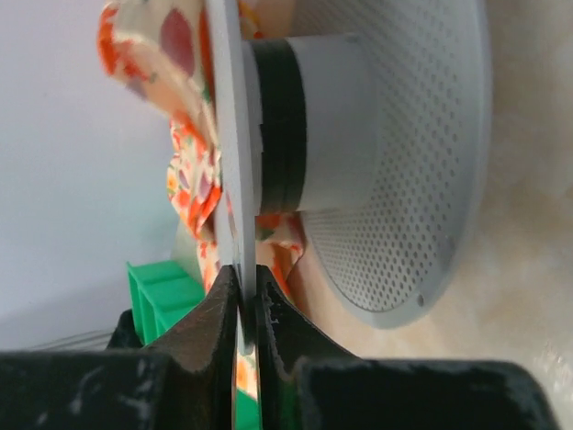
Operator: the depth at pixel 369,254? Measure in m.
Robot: 0.201 m
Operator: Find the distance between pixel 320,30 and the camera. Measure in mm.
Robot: 217 mm
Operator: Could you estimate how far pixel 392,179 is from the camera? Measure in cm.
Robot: 17.9 cm
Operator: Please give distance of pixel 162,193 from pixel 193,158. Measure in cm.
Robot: 21.8 cm
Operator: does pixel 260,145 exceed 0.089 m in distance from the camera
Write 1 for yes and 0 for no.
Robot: 1
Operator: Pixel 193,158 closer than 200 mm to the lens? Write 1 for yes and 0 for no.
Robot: 0
